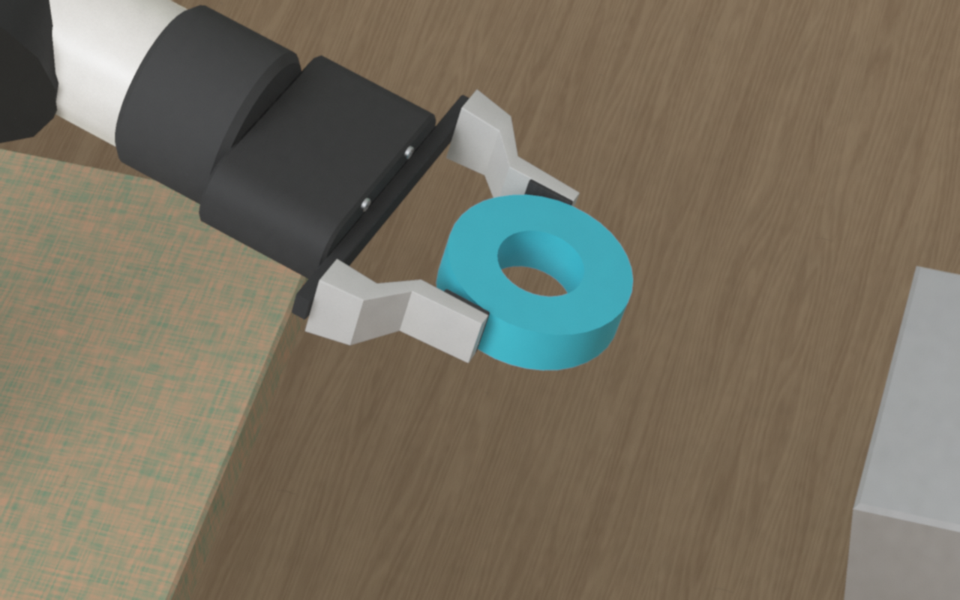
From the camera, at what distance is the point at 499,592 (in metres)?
2.46

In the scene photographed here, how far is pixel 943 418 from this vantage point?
7.458 ft

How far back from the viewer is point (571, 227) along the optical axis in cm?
105.1

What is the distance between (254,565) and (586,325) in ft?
4.94

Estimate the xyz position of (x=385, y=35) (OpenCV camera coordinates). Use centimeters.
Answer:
(-9.4, -26.1, 286.1)

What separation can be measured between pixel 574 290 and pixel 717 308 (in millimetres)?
1618

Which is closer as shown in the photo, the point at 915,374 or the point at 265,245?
the point at 265,245

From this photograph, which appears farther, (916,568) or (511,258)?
(916,568)

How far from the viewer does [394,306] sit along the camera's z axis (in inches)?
39.79

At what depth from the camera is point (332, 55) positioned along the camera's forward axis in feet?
9.35

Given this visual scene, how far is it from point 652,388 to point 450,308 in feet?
5.21

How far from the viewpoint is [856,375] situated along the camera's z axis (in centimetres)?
258.4

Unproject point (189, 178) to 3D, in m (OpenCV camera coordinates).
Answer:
(-0.104, -0.043, 1.042)

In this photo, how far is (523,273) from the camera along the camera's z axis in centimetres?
267.2

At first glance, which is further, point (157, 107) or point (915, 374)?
point (915, 374)

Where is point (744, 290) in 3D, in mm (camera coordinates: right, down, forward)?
(241, -9, 2648)

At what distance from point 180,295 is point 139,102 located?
18.86 inches

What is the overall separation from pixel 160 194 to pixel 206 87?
525mm

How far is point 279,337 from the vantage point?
58.67 inches

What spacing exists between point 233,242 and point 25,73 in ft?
1.60

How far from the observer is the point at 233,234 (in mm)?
1031
